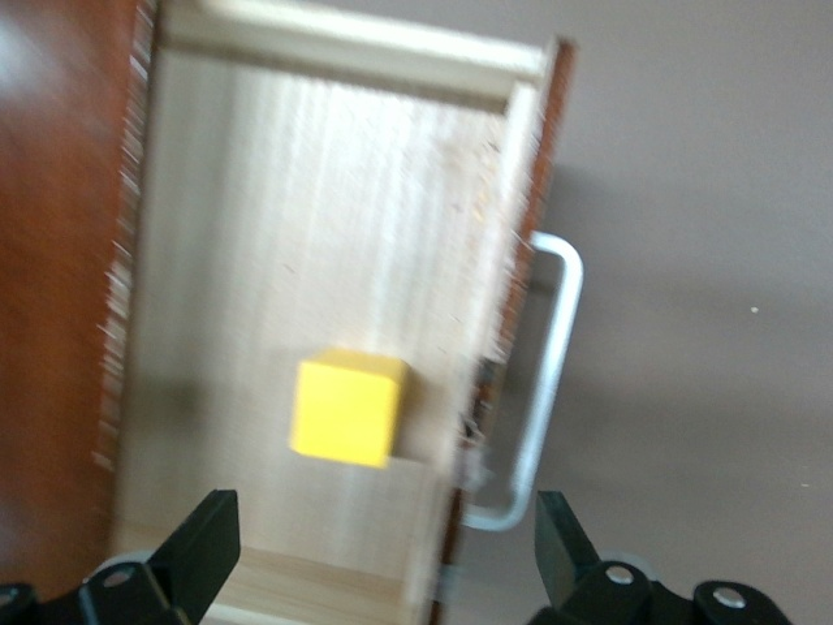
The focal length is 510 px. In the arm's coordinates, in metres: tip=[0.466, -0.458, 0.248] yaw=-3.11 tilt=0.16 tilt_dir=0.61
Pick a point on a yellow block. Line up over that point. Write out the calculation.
Yellow block: pixel (348, 391)
Spot straight below the gripper: (435, 380)
Error right in the image ≈ -0.039 m
Error up in the image ≈ 0.009 m, ignoring height (the point only appears below the landing spot because of the viewpoint)
Image right, in the arm's axes = (cos(yaw), sin(yaw)) = (cos(-3.11), sin(-3.11)) = (-1.000, -0.032)
Image up, in the arm's axes = (-sin(yaw), cos(yaw)) = (0.032, -1.000)
Move = error right × image right + error up × image up = -0.039 × (-1.000, -0.032) + 0.009 × (0.032, -1.000) = (0.039, -0.008) m
New position = tip + move = (0.466, -0.458) + (0.039, -0.008) = (0.505, -0.466) m
Length of the move = √(0.039² + (-0.008)²) = 0.040 m
Lined up before the move (within 0.02 m)? 0.040 ≥ 0.02, so no
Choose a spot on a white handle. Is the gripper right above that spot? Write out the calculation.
White handle: pixel (492, 520)
Spot straight below the gripper: (435, 380)
Error right in the image ≈ 0.035 m
Error up in the image ≈ -0.070 m
Image right, in the arm's axes = (cos(yaw), sin(yaw)) = (cos(-3.11), sin(-3.11)) = (-1.000, -0.032)
Image up, in the arm's axes = (-sin(yaw), cos(yaw)) = (0.032, -1.000)
Move = error right × image right + error up × image up = 0.035 × (-1.000, -0.032) + (-0.070) × (0.032, -1.000) = (-0.037, 0.069) m
New position = tip + move = (0.466, -0.458) + (-0.037, 0.069) = (0.429, -0.389) m
Length of the move = √((-0.037)² + 0.069²) = 0.078 m
Lined up (within 0.02 m)? 0.078 ≥ 0.02, so no
